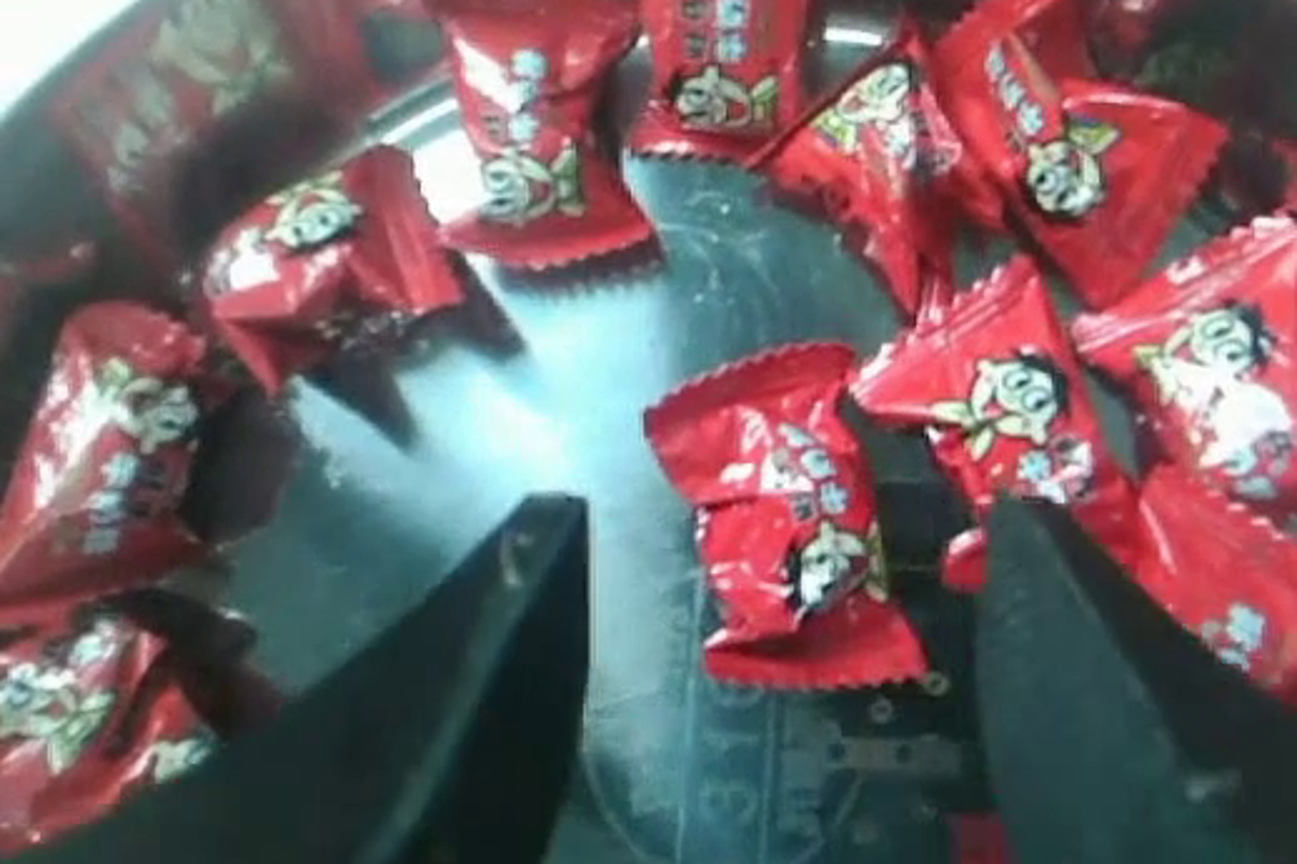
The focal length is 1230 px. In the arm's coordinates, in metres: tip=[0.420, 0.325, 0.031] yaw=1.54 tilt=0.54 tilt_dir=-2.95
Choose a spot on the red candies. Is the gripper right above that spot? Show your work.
Red candies: at (784, 509)
Where the gripper would land: (821, 555)
Gap right in the image: about -0.004 m
Gap up in the image: about 0.006 m
Image right, in the arm's axes = (cos(yaw), sin(yaw)) = (cos(1.54), sin(1.54)) = (0.031, 1.000)
Image up, in the arm's axes = (-sin(yaw), cos(yaw)) = (-1.000, 0.031)
Move = gap right * image right + gap up * image up = -0.004 * (0.031, 1.000) + 0.006 * (-1.000, 0.031) = (-0.006, -0.004) m
Target = tip + move = (0.420, 0.325) + (-0.006, -0.004) = (0.414, 0.321) m
Distance to move = sqrt((-0.006)^2 + (-0.004)^2) = 0.007 m
Lined up (within 0.02 m)? 0.007 < 0.02, so yes
